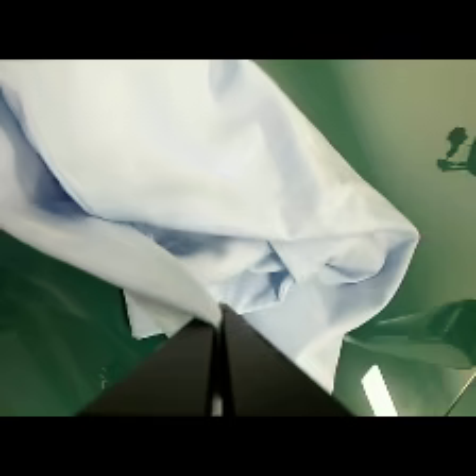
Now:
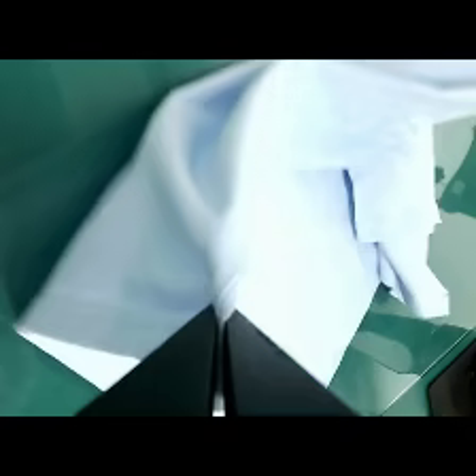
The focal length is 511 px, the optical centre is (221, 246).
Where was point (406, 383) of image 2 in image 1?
[463, 375]
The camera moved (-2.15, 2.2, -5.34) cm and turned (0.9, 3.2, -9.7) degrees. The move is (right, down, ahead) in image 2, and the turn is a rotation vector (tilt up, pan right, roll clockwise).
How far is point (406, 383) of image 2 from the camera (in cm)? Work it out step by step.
Match in image 1: (463, 375)
Lens distortion: small
Corrected for the turn = (463, 375) rotated by (-0.9, -3.2, 9.7) degrees = (405, 416)
Parallax in y = 416 - 383 = 33 px
Pixels from centre = 416 - 246 = 170 px
Depth = (focal length · move down - pixels from centre · move ahead) / parallax = (511 · 2.2 - 170 · (-5.34)) / 33 = (1124.2 - (-907.8)) / 33 = 2032 / 33 = 61.6 cm
